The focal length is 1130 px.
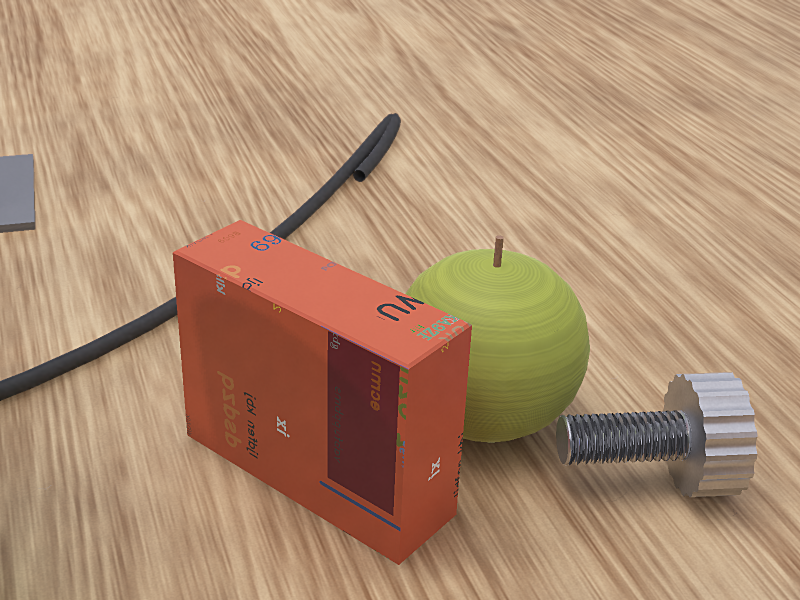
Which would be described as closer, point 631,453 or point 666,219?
point 631,453

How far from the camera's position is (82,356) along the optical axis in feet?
1.312

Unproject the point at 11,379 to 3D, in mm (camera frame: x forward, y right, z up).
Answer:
(384, -133, -27)

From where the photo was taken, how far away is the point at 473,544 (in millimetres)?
334

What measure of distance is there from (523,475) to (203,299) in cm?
11.6

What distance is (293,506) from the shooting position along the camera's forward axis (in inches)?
13.59

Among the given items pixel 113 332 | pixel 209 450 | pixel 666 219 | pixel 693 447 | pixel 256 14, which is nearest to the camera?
pixel 693 447

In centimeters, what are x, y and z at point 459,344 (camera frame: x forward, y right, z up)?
(30.5, 1.6, -1.2)

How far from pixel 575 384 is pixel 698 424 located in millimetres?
40

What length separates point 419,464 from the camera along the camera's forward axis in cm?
31.2

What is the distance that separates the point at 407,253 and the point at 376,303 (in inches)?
6.68

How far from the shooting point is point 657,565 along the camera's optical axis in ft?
1.081

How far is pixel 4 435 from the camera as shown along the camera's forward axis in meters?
0.369

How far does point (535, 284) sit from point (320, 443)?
0.083 meters

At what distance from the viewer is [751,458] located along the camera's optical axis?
1.097 ft

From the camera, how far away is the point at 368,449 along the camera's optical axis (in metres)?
0.312

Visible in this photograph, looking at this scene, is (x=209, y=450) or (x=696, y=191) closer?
(x=209, y=450)

